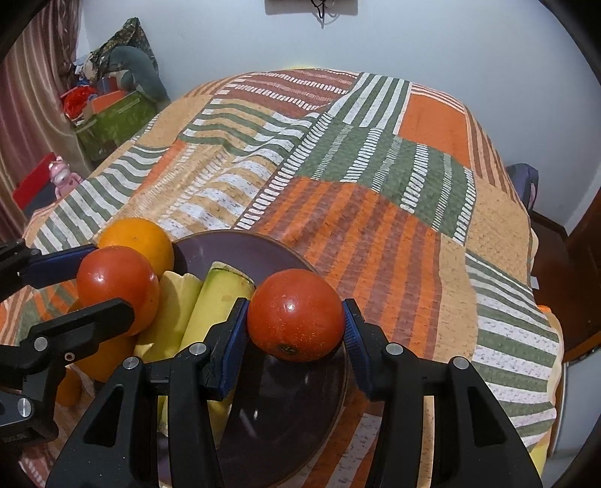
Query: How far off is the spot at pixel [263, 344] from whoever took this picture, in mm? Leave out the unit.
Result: 99
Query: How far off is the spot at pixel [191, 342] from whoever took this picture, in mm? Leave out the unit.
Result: 113
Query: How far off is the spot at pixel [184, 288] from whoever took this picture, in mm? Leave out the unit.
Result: 134
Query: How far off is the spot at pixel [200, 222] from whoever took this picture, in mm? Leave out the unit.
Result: 203
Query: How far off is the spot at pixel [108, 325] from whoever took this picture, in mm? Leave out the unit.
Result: 72
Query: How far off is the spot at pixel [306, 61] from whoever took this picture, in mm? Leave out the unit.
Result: 826
